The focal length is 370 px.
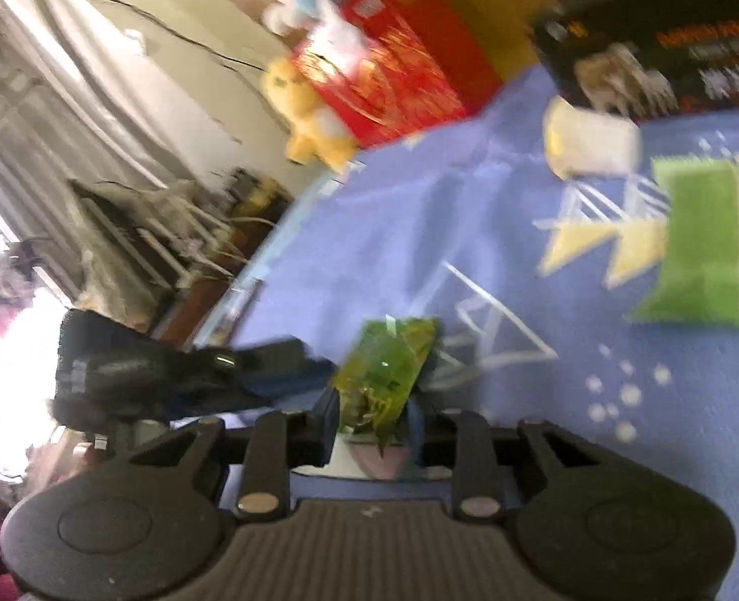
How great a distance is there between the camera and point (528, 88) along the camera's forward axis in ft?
1.058

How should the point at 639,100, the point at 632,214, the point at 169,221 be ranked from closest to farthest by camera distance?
the point at 632,214
the point at 639,100
the point at 169,221

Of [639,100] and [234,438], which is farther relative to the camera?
[639,100]

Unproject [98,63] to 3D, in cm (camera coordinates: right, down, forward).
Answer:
(-72.5, -64.0, 64.9)

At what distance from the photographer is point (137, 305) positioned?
2.574 ft

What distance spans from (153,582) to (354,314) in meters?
0.224

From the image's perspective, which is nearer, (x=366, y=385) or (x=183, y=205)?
(x=366, y=385)

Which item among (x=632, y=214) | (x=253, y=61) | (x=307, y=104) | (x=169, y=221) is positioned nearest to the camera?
(x=632, y=214)

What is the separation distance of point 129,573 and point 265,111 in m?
0.841

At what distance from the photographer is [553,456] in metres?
0.067

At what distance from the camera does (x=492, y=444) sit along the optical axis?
0.077m

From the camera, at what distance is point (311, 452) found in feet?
0.294

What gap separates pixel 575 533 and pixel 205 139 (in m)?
0.933

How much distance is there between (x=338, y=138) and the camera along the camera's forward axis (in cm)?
55.2

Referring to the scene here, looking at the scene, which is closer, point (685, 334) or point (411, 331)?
point (685, 334)

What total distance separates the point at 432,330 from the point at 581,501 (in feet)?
0.386

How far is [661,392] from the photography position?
91 millimetres

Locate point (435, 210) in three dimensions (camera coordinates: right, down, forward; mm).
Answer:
(49, -67, 271)

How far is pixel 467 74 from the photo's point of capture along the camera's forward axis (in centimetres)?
37.4

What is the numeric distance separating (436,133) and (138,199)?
704mm

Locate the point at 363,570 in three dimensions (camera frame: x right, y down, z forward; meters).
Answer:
(-0.001, 0.037, 0.042)

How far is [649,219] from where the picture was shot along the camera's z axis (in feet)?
0.435

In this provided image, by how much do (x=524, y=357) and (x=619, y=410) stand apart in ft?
0.156
